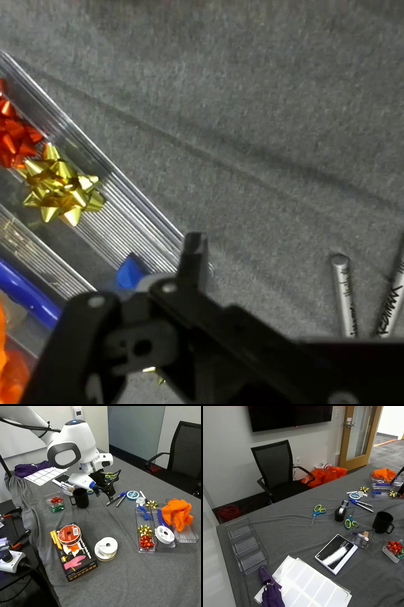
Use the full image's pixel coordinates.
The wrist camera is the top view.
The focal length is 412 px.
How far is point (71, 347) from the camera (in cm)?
9.0
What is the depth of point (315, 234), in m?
0.342
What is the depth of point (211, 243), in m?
0.365
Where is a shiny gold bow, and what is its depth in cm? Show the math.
Pixel: (61, 185)
Edges: (22, 165), (88, 211)
Apparent size = √((88 - 22)² + (211 - 165)²) = 80 px
Physical size ≈ 6.5 cm
Distance = focal length × physical size / apparent size = 412 × 6.5 / 80 = 33.5 cm
